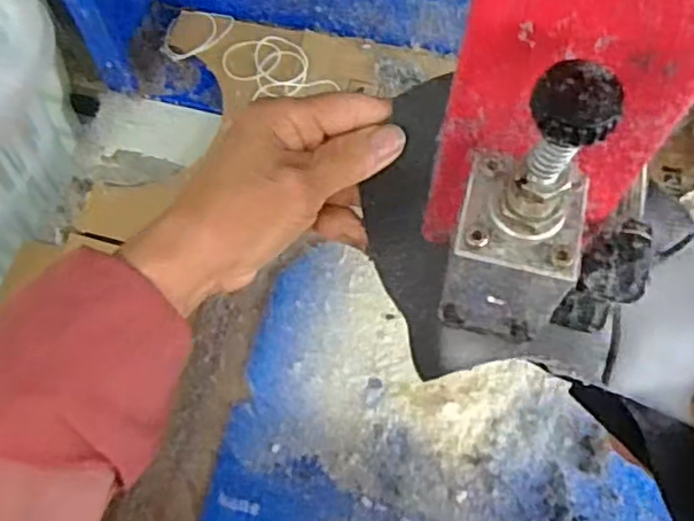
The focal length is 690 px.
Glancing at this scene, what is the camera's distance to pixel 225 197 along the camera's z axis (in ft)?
1.00

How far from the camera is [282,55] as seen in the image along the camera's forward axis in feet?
2.00

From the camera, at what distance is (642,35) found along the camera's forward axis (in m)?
0.15

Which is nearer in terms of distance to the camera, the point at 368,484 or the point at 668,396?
the point at 668,396

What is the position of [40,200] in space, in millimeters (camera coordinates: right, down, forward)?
(-285, -57, 623)

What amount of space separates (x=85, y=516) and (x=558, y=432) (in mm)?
308

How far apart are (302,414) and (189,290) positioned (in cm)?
20.2

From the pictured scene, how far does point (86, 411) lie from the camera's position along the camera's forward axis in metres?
0.28

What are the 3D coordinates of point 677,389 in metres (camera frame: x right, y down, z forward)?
(0.146, 0.056, 0.321)

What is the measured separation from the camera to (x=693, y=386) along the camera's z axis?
0.32m

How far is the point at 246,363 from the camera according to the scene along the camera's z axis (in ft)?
1.67

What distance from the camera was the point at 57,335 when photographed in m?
0.28

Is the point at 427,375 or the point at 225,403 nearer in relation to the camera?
the point at 427,375

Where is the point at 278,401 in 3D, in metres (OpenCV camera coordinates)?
(-0.050, 0.097, 0.496)

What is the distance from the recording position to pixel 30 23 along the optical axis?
491mm

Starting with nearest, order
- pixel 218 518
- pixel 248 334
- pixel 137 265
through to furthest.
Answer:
1. pixel 137 265
2. pixel 218 518
3. pixel 248 334

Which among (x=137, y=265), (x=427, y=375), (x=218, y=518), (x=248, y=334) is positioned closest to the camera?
(x=137, y=265)

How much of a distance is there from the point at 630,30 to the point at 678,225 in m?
0.19

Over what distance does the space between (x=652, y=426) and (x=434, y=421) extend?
0.644 ft

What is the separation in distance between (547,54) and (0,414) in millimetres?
236

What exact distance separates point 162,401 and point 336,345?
0.664 feet

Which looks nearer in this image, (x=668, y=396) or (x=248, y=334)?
(x=668, y=396)

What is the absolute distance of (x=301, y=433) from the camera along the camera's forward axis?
1.601 ft
